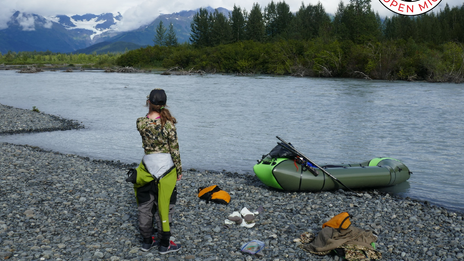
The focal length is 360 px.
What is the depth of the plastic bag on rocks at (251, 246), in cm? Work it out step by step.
Opposite edges: (242, 251), (262, 241)
True span ≈ 34.8 cm
Apparent span = sqrt((262 - 242)^2 + (251 - 241)^2) = 22 px
Depth = focal length * true span / apparent span = 360 * 34.8 / 22 = 569.5 cm
